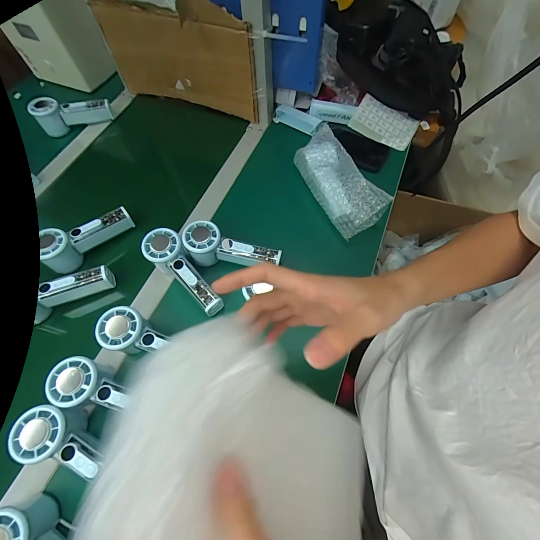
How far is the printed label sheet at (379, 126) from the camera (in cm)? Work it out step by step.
Endpoints: (356, 109), (412, 139)
True size ≈ 13.2 cm
Apparent size = sqrt((412 - 356)^2 + (139 - 109)^2) = 64 px
Focal length ≈ 280 px
Distance from the camera = focal length * true size / apparent size = 280 * 13.2 / 64 = 57.8 cm
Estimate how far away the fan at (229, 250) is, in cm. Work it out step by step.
Endpoints: (187, 226), (278, 264)
True size ≈ 15.7 cm
Apparent size = sqrt((278 - 187)^2 + (264 - 226)^2) = 99 px
Distance from the camera = focal length * true size / apparent size = 280 * 15.7 / 99 = 44.4 cm
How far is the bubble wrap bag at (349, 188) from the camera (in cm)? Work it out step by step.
Endpoints: (304, 146), (375, 224)
True size ≈ 18.4 cm
Apparent size = sqrt((375 - 304)^2 + (224 - 146)^2) = 105 px
Distance from the camera = focal length * true size / apparent size = 280 * 18.4 / 105 = 49.1 cm
